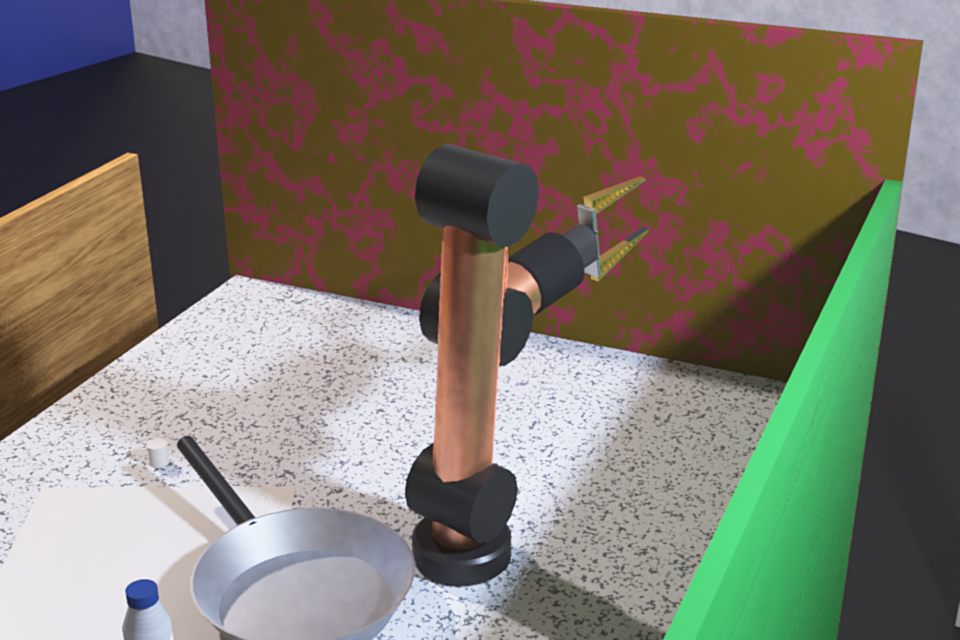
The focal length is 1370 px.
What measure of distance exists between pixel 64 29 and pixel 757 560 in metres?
4.960

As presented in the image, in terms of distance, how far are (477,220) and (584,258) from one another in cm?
27.3

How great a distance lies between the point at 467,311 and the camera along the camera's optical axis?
55.55 inches

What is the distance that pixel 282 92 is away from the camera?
2074mm

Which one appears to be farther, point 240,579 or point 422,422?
point 422,422

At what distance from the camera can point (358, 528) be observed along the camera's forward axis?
1.566 m

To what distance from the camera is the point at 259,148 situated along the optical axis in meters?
2.134

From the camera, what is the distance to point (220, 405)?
1880mm

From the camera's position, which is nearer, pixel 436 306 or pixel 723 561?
pixel 723 561

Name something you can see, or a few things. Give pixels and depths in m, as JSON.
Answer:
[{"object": "pan", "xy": [297, 569], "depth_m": 1.544}]

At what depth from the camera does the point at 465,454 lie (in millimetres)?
1475

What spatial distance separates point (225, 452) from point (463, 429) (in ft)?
1.448

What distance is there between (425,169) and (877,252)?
58.6 centimetres

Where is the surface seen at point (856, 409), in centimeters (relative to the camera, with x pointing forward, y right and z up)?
(173.8, 47.6, -11.3)

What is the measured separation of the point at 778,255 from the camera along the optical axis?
6.101ft

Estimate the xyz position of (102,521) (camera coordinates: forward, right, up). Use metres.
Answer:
(1.636, -0.449, -0.240)

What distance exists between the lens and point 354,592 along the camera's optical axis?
1507mm

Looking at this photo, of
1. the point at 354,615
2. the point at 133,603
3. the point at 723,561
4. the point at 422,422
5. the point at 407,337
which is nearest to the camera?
the point at 723,561
